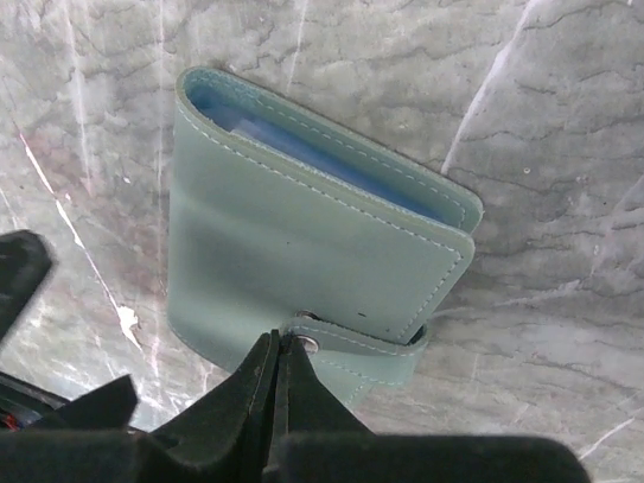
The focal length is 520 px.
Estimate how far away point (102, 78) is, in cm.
14.1
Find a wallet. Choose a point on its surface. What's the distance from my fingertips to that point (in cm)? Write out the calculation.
Where the fingertips would meet: pixel (281, 342), depth ≈ 14.9 cm
Wallet: pixel (322, 229), depth ≈ 12.8 cm
Ahead = object depth - fingertip depth = 12.8 - 14.9 = -2.1 cm
Right of the fingertips ≈ 1.1 cm
Down from the fingertips ≈ -3.1 cm
Straight-line distance = √(ahead² + right² + down²) = √((-2.1)² + 1.1² + (-3.1)²) = 3.9 cm
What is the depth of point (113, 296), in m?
0.226
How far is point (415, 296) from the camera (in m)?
0.131
